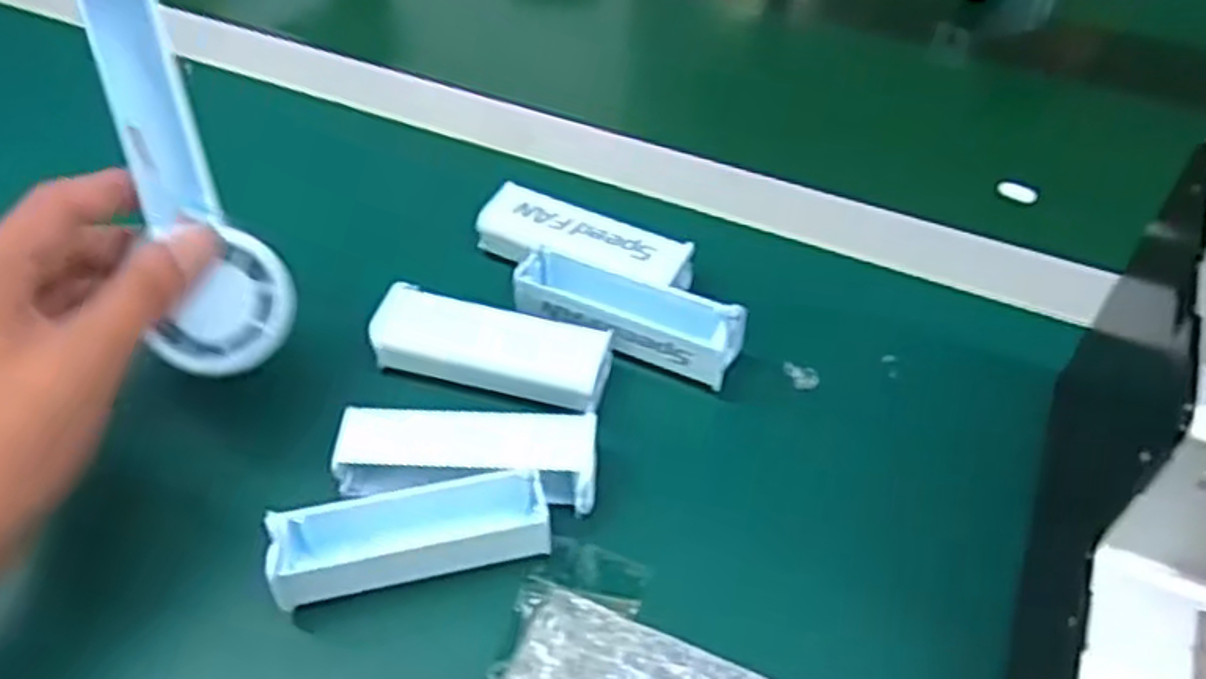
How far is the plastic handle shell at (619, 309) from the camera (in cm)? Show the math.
Endpoints: (518, 264), (739, 353)
Physical span ≈ 10.7 cm
Span in the image = √((739 - 518)² + (353 - 264)²) = 238 px
Focal length ≈ 990 px
Depth = focal length × physical span / span in the image = 990 × 10.7 / 238 = 44.5 cm
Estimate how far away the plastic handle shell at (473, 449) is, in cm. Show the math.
Endpoints: (330, 459), (595, 466)
Physical span ≈ 10.7 cm
Span in the image = √((595 - 330)² + (466 - 459)²) = 265 px
Depth = focal length × physical span / span in the image = 990 × 10.7 / 265 = 40.0 cm
